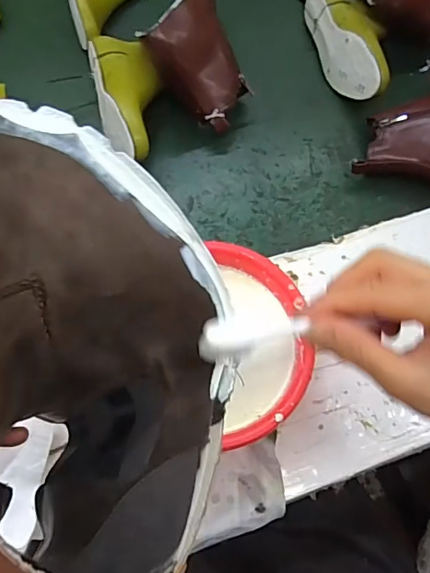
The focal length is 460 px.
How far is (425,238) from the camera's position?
556 mm

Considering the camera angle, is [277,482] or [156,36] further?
[156,36]

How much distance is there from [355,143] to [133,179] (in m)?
0.495

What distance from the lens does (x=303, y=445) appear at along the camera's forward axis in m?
0.461

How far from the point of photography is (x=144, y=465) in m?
0.251

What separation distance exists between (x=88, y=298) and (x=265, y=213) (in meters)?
0.397

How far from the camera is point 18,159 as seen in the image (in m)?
0.236

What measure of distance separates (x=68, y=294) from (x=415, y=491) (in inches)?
41.97

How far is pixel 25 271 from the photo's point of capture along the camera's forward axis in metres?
0.231

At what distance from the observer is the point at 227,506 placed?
1.401ft

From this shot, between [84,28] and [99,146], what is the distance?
0.551m

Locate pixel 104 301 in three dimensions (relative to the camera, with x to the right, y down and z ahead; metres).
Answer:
(-0.058, 0.008, 0.244)

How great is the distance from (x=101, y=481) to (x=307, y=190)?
18.53 inches

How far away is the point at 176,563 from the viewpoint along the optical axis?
0.200m

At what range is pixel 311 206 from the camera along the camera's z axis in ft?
2.002

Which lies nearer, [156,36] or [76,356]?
[76,356]

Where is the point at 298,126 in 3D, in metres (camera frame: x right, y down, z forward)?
(0.122, -0.234, 0.676)

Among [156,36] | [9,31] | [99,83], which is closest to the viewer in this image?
[156,36]

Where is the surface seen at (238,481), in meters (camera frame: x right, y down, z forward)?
(0.022, 0.183, 0.437)

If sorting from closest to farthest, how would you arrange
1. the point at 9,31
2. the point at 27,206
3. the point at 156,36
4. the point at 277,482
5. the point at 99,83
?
the point at 27,206, the point at 277,482, the point at 156,36, the point at 99,83, the point at 9,31

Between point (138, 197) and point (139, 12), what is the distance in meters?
0.690

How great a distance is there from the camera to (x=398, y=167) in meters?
0.600

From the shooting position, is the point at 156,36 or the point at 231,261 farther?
the point at 156,36
